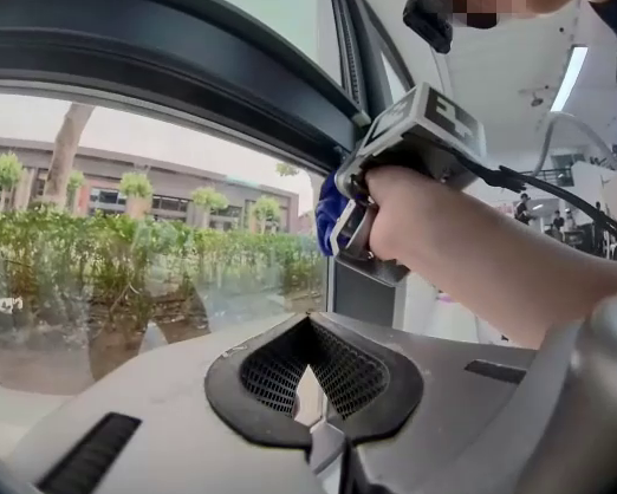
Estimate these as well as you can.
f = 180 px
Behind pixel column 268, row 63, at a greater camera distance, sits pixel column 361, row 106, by 0.11 meters.
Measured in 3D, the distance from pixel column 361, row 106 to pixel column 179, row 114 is 0.28 meters.
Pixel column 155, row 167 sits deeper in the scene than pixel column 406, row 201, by 0.04 meters.
